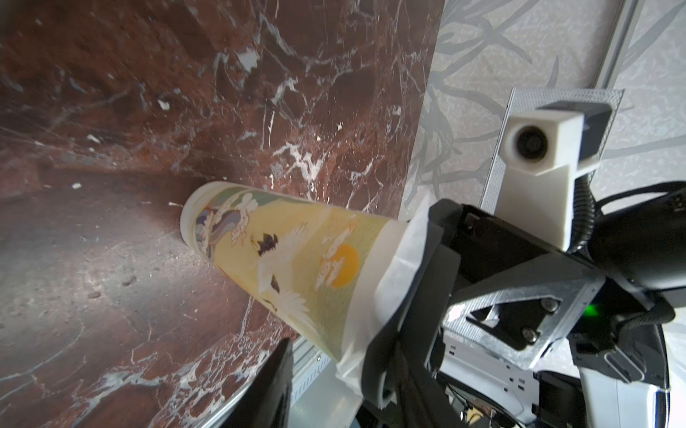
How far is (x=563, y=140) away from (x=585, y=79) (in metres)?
0.656

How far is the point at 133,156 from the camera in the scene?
14.9cm

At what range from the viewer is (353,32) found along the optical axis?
312mm

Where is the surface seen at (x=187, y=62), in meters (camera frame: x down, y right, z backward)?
(-0.095, -0.103, -0.162)

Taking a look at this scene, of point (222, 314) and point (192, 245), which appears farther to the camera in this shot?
point (222, 314)

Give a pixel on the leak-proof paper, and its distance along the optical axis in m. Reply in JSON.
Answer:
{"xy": [400, 267], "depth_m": 0.096}

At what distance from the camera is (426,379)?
70 millimetres

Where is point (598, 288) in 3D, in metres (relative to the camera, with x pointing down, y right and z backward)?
(0.040, 0.147, -0.137)

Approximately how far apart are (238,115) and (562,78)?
29.45 inches

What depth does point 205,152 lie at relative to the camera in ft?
0.611

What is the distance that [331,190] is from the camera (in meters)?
0.359

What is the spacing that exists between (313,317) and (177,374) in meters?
0.192

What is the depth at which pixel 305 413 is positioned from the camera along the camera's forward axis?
1.549ft

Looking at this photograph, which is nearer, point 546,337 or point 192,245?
point 546,337

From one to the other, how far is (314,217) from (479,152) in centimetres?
69.2

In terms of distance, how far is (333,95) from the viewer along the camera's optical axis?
308mm

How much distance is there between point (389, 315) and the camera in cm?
9.0
